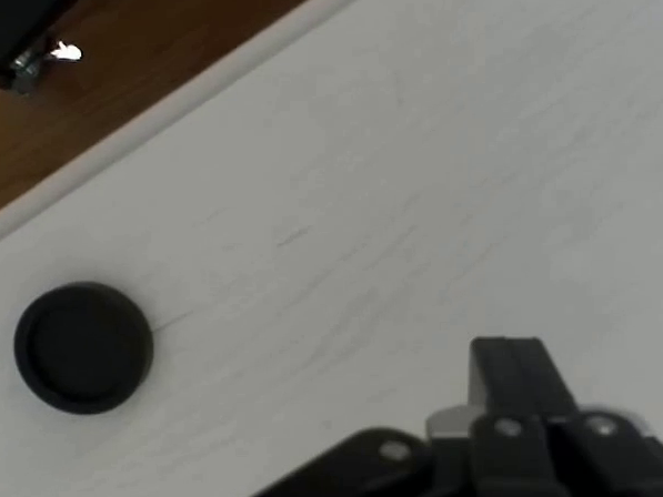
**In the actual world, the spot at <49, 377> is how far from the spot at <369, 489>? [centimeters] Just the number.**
11.3

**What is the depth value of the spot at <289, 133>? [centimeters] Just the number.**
18.4

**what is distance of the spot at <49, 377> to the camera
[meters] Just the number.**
0.196

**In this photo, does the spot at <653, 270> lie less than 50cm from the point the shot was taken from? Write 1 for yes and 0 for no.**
1

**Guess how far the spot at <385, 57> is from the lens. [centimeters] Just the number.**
17.9

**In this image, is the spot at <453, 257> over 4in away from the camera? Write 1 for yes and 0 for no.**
1

